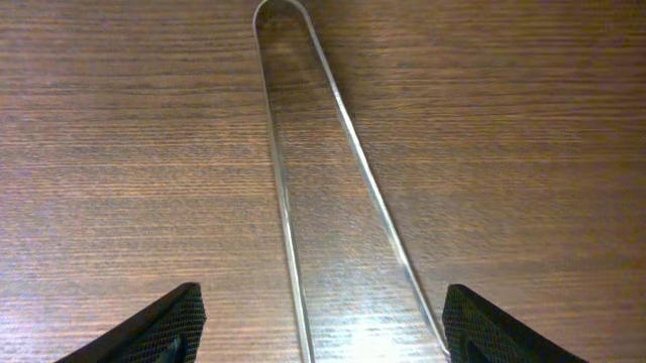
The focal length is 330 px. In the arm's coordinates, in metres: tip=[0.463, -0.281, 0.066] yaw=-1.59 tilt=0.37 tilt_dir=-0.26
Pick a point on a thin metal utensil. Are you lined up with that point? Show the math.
Thin metal utensil: at (429, 317)
Spot straight below the gripper: (307, 241)
Offset right in the image ≈ 0.064 m
Offset up in the image ≈ -0.042 m
Image right, in the arm's axes = (cos(yaw), sin(yaw)) = (cos(-1.59), sin(-1.59)) = (-0.019, -1.000)
Image up, in the arm's axes = (-sin(yaw), cos(yaw)) = (1.000, -0.019)
Move = offset right × image right + offset up × image up = 0.064 × (-0.019, -1.000) + (-0.042) × (1.000, -0.019) = (-0.043, -0.063) m
New position = tip + move = (0.463, -0.281) + (-0.043, -0.063) = (0.420, -0.344) m
Length of the move = √((-0.043)² + (-0.063)²) = 0.076 m
Lined up (within 0.02 m)? 0.076 ≥ 0.02, so no
